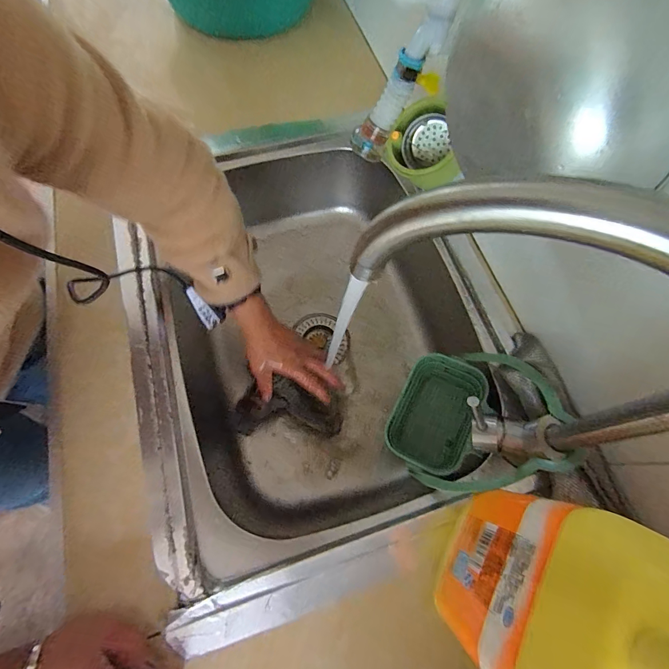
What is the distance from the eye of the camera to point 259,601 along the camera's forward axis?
36.6cm

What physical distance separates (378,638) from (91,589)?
0.286m

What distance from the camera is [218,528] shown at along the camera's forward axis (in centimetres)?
40.1

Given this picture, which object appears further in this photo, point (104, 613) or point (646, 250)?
point (104, 613)

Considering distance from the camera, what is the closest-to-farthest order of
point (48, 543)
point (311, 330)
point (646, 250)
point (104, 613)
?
point (646, 250) → point (104, 613) → point (311, 330) → point (48, 543)

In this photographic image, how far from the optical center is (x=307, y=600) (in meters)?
0.368

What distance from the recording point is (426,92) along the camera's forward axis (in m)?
0.351

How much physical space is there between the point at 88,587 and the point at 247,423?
0.262m

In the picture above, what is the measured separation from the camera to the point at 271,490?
0.556 metres

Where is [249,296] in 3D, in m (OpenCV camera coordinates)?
(-0.115, -0.053, 0.481)

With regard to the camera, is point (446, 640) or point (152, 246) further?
point (152, 246)

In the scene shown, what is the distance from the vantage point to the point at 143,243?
1.649 feet

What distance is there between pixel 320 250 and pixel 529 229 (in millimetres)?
595

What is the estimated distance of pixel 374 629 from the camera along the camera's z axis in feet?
1.205

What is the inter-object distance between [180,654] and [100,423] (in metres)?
0.239

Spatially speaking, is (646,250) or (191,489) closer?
(646,250)

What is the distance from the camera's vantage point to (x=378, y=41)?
85.9cm

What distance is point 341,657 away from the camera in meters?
0.359

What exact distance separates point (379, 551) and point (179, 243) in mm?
405

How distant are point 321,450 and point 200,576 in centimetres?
25.1

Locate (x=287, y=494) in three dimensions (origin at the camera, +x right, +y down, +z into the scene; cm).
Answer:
(-7.1, 24.0, 55.4)

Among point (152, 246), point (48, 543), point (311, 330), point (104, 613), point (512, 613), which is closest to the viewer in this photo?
point (512, 613)

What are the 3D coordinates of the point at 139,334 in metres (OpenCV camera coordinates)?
(-0.245, -0.001, 0.451)
